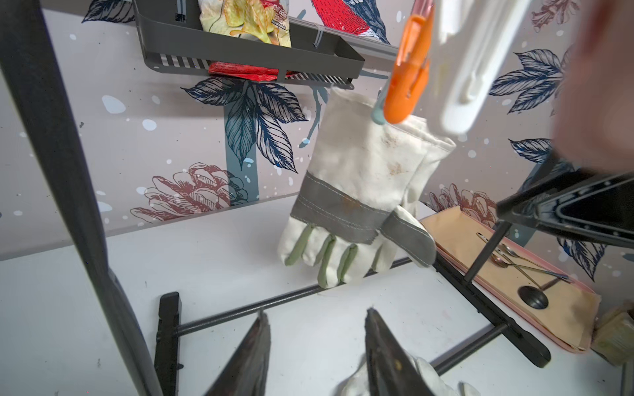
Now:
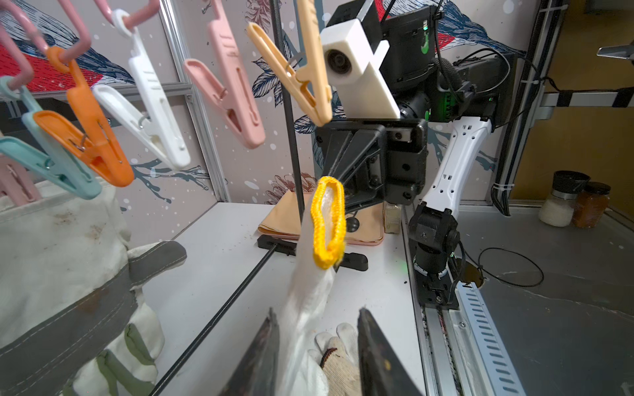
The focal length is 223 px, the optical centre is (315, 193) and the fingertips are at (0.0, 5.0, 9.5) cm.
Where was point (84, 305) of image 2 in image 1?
[346, 200]
